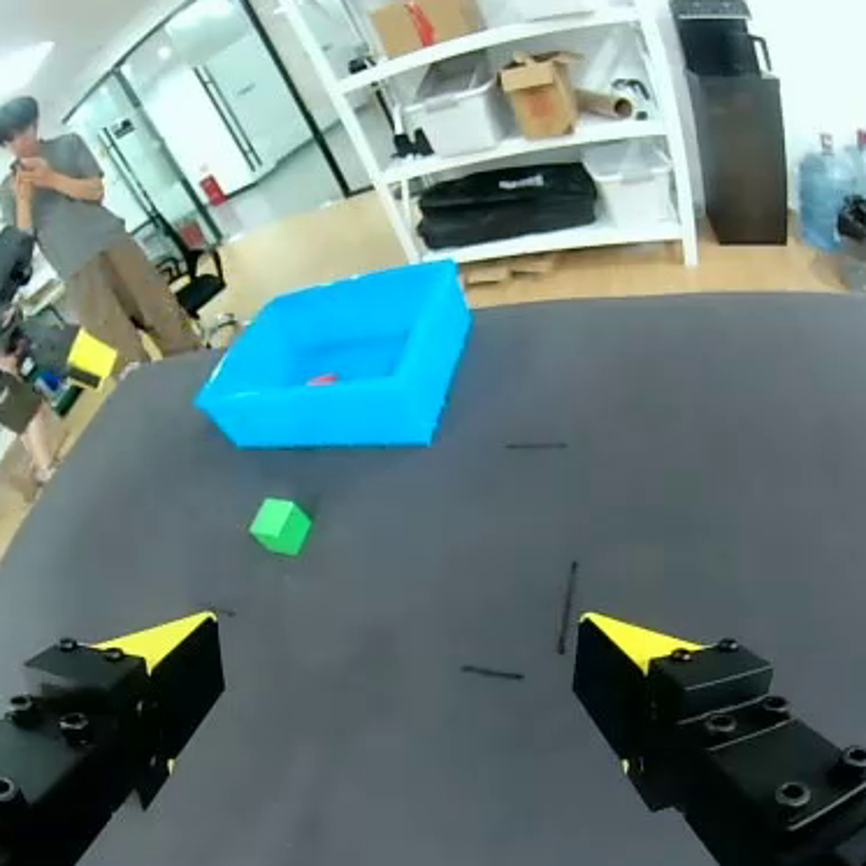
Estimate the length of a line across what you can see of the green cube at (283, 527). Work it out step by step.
Actual size ≈ 4.5 cm
Edge pixels: (255, 513), (307, 539)
Apparent size = √((307 − 255)² + (539 − 513)²) = 58 px
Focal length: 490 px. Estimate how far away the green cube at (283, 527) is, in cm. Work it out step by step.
Depth = focal length × actual size / apparent size = 490 × 4.5 / 58 = 38.0 cm
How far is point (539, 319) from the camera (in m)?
0.44
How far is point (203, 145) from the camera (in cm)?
321.2
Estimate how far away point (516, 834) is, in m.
0.19
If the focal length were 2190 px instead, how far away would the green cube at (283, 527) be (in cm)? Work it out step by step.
Depth = focal length × actual size / apparent size = 2190 × 4.5 / 58 = 169.9 cm
